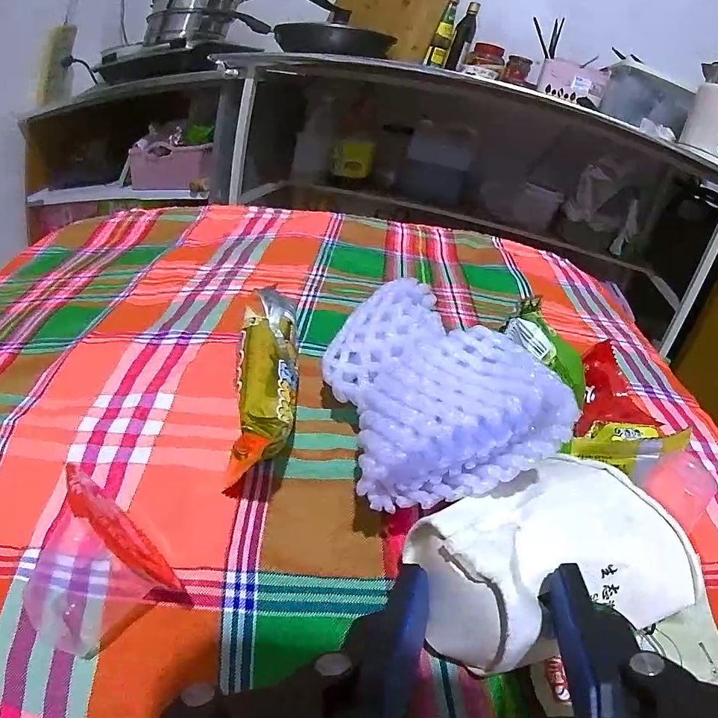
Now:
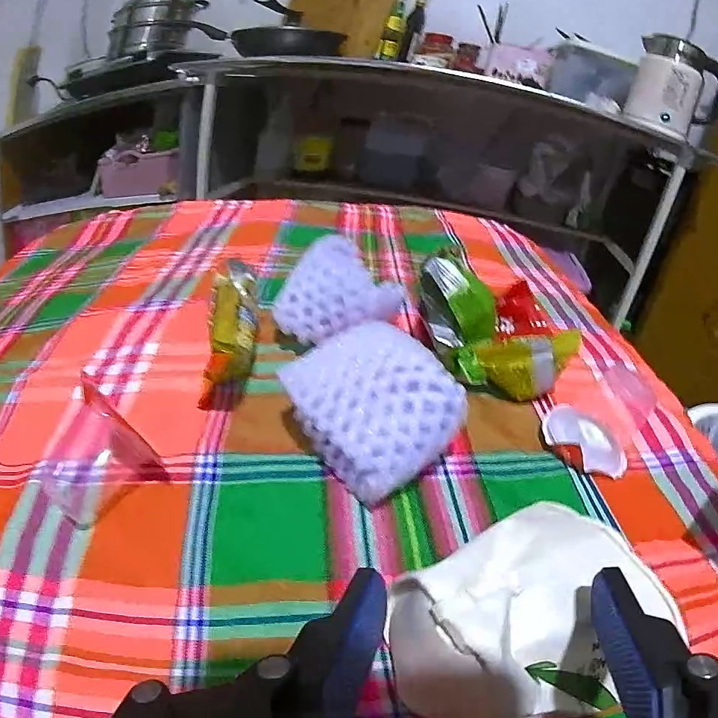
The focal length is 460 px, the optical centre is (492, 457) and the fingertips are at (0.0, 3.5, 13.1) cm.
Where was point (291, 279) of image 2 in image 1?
[351, 330]
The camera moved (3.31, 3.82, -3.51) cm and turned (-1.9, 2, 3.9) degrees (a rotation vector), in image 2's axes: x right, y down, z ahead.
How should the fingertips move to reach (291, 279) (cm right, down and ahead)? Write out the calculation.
Same point in image 1: (351, 330)
Lens distortion: too large to triangulate
Depth by eye: about 20.4 cm
Right of the camera: about -10.1 cm
Down from the camera: about -9.0 cm
Offset = (right, down, depth) - fingertips = (-10.1, -9.0, 20.4) - (0.0, 3.5, 13.1) = (-10.1, -12.5, 7.3) cm
Between the fingers? no
